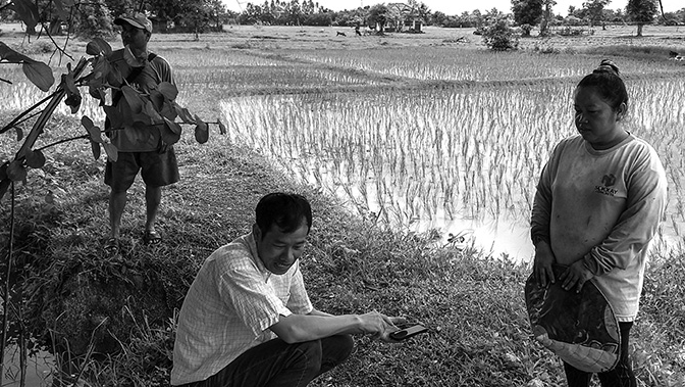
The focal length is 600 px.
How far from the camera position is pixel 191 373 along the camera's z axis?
2.02 meters

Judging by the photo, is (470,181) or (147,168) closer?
(147,168)

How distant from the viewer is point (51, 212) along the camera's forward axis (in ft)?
13.9

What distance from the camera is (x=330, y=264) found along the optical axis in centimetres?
354

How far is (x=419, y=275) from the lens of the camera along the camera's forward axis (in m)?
3.51

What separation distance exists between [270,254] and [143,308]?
167 cm

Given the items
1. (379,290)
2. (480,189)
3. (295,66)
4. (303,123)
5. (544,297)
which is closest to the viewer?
(544,297)

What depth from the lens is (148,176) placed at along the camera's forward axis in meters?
3.64

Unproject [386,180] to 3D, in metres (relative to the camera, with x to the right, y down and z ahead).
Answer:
(0.42, -0.12, 5.61)

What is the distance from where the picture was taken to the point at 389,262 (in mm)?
3581

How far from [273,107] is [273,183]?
4.27m

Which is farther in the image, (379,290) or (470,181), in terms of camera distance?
(470,181)

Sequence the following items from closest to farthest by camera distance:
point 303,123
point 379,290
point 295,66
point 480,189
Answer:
point 379,290 < point 480,189 < point 303,123 < point 295,66

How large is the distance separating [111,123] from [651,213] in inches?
63.5

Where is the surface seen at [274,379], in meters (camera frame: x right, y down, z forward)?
(-0.22, 0.62, 2.03)

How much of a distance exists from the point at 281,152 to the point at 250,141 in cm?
66

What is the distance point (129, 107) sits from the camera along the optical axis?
119 cm

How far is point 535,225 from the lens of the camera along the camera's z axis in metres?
2.23

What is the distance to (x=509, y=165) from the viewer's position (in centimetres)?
589

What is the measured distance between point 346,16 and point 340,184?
55.3m

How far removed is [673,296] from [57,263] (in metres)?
3.39

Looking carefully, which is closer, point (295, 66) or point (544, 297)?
point (544, 297)

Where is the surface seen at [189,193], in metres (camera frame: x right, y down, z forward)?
(-1.18, 0.00, 4.74)
